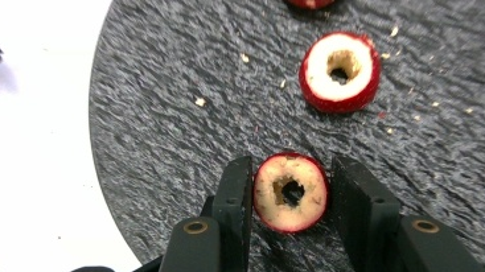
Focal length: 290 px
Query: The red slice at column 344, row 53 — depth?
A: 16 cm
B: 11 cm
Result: B
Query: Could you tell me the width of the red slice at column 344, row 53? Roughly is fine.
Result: 3 cm
